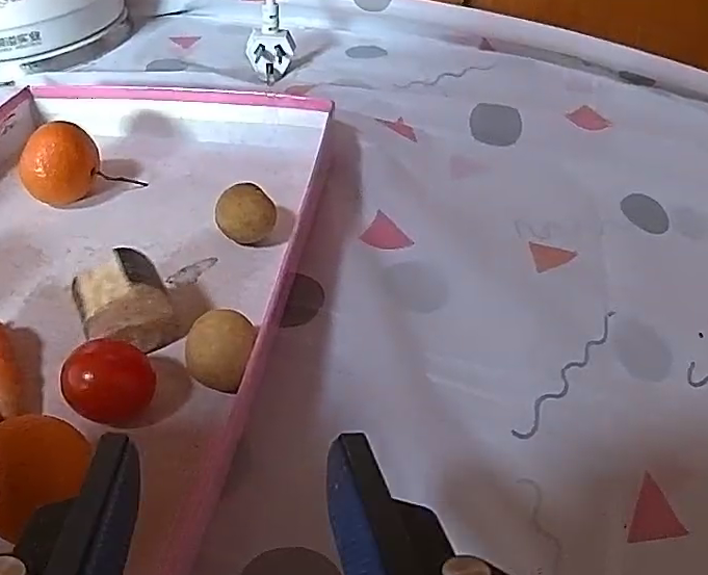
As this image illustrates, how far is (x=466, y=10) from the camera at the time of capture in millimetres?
457

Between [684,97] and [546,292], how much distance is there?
0.287m

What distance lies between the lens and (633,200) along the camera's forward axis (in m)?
0.338

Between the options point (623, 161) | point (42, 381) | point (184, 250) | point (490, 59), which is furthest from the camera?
point (490, 59)

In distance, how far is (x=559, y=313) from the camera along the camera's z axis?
268 mm

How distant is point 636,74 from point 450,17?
0.155 meters

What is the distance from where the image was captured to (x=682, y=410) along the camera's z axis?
234mm

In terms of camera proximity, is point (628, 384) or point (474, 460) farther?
point (628, 384)

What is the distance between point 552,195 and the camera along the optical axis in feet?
1.094

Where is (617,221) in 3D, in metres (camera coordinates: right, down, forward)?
(0.143, -0.034, 0.324)

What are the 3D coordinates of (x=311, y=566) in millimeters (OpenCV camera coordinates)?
(-10, 81, 174)

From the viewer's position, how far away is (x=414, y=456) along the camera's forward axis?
0.677 feet

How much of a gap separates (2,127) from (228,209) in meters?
0.163

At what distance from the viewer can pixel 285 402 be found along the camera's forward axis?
21.6 cm

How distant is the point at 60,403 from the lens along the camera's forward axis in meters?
0.204

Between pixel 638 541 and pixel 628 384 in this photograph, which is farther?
pixel 628 384

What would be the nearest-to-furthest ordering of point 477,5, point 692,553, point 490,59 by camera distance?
point 692,553
point 490,59
point 477,5

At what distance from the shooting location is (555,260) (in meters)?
0.295

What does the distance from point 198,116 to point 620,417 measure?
0.840 feet

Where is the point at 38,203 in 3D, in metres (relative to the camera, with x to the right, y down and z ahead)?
(-0.156, -0.043, 0.290)

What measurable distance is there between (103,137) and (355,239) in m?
0.164

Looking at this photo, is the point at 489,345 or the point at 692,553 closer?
the point at 692,553

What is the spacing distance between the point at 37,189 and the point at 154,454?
157 mm
